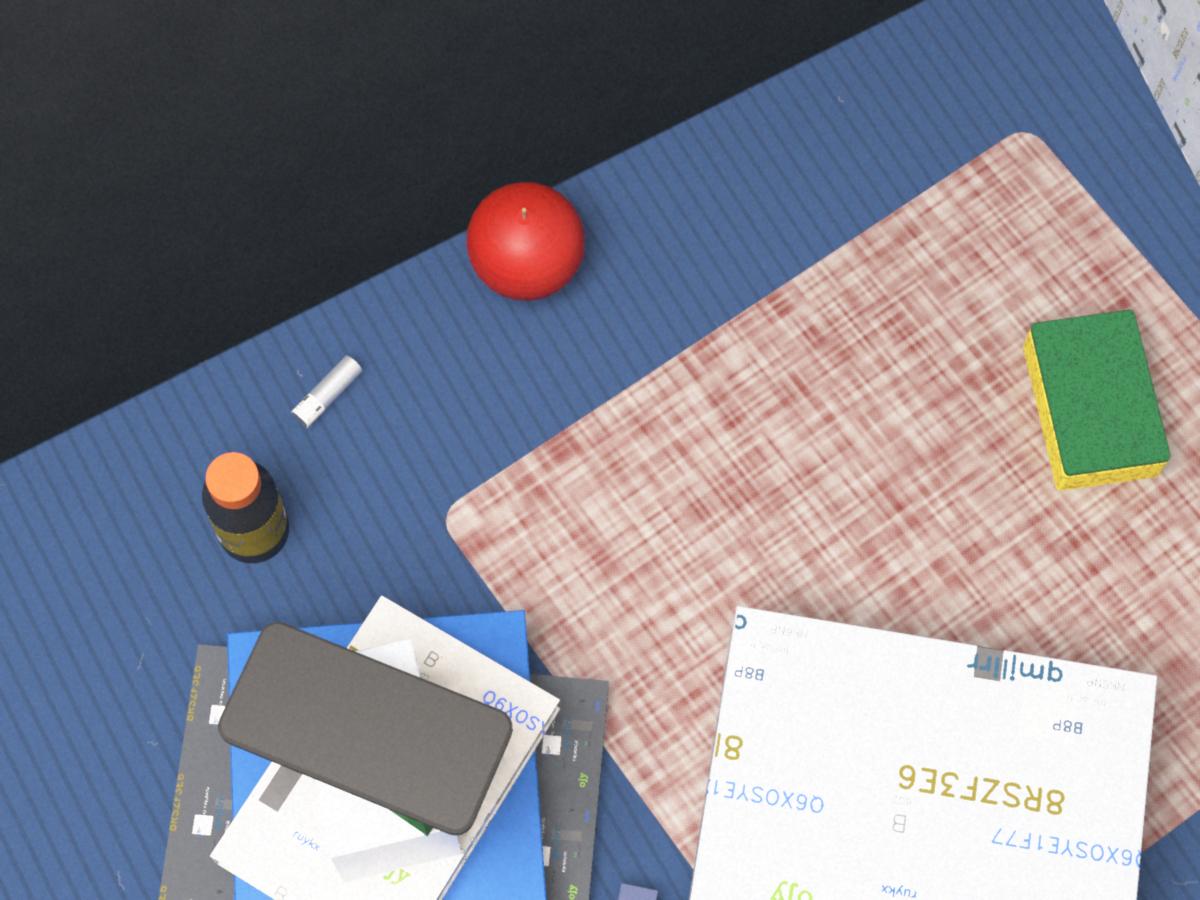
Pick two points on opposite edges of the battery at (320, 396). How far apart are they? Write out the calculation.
True size ≈ 5.2 cm
Edges: (298, 421), (355, 361)
Apparent size = √((355 - 298)² + (421 - 361)²) = 83 px
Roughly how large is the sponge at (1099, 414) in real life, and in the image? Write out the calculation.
True size ≈ 10.5 cm
Edges: (1077, 317), (1115, 482)
Apparent size = √((1115 - 1077)² + (482 - 317)²) = 169 px
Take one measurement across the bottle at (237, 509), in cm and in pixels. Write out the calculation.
True size ≈ 4.2 cm
Edges: (211, 521), (278, 493)
Apparent size = √((278 - 211)² + (521 - 493)²) = 73 px
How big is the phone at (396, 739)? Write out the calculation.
True size ≈ 14.2 cm
Edges: (240, 675), (492, 779)
Apparent size = √((492 - 240)² + (779 - 675)²) = 273 px
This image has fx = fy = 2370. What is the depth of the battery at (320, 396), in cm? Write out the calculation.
Depth = focal length × true size / apparent size = 2370 × 5.2 / 83 = 148.5 cm
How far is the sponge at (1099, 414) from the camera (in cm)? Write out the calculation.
Depth = focal length × true size / apparent size = 2370 × 10.5 / 169 = 147.2 cm
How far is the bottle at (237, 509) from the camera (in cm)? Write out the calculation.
Depth = focal length × true size / apparent size = 2370 × 4.2 / 73 = 136.4 cm
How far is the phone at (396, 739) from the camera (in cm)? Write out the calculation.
Depth = focal length × true size / apparent size = 2370 × 14.2 / 273 = 123.3 cm
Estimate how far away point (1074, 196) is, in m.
1.53
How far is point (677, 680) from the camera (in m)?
1.42
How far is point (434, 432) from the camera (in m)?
1.48
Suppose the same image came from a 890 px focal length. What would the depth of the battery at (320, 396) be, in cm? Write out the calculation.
Depth = focal length × true size / apparent size = 890 × 5.2 / 83 = 55.8 cm
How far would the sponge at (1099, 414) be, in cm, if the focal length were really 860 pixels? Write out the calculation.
Depth = focal length × true size / apparent size = 860 × 10.5 / 169 = 53.4 cm
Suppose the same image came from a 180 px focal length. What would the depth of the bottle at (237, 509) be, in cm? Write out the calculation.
Depth = focal length × true size / apparent size = 180 × 4.2 / 73 = 10.4 cm
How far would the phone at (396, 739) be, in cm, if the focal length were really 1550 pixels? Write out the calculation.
Depth = focal length × true size / apparent size = 1550 × 14.2 / 273 = 80.6 cm
